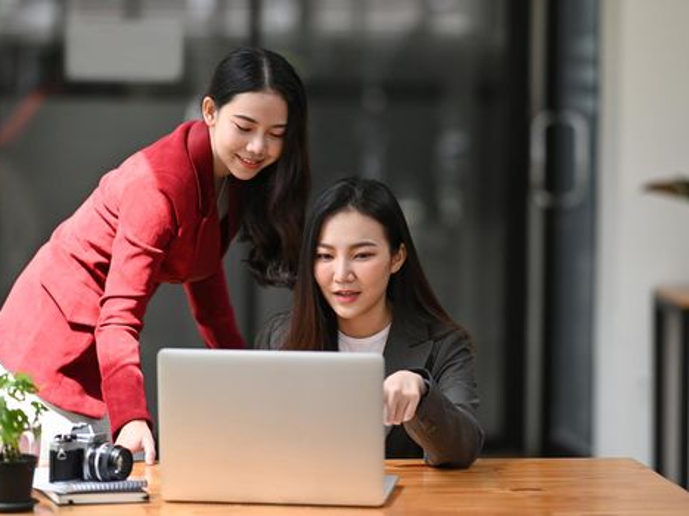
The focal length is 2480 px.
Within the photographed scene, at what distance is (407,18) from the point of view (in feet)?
30.3

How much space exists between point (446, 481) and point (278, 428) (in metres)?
0.49

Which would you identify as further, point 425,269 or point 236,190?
point 425,269

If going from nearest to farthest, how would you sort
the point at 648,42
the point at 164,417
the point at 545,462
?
the point at 164,417
the point at 545,462
the point at 648,42

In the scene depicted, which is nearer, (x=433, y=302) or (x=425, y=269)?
(x=433, y=302)

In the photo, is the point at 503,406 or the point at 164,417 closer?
the point at 164,417

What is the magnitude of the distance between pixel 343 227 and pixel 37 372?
2.08 feet

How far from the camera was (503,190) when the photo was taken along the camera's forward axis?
30.7 feet

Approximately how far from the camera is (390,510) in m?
3.57

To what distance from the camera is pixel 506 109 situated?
933cm

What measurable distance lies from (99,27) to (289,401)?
5408 mm

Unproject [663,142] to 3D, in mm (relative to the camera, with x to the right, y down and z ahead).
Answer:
(1100, -400, 8545)

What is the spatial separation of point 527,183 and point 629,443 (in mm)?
1195

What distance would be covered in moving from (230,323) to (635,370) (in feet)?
12.6

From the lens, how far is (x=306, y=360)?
11.5 ft

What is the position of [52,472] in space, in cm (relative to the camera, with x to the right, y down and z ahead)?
(-44, 32, 376)

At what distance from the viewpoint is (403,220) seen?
14.9ft

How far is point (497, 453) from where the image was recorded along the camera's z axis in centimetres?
951

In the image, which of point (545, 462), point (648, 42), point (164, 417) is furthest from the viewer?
point (648, 42)

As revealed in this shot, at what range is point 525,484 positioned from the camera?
12.9 ft

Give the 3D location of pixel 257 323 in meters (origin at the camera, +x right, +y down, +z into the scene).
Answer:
(-0.32, 0.24, 9.15)

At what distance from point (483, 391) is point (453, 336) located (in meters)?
5.10

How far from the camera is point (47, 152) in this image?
887 cm
